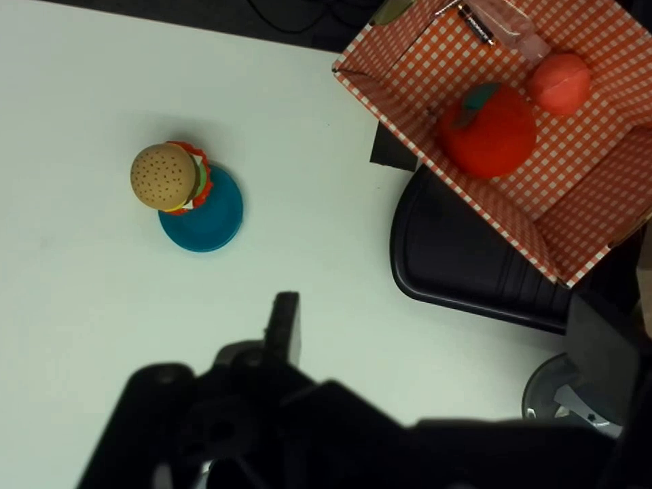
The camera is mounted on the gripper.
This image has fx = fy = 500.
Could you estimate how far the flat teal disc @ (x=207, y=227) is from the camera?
approx. 576 mm

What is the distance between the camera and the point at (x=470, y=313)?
approx. 549 mm

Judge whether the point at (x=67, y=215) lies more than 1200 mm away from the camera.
nope

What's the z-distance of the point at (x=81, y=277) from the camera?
approx. 611 mm

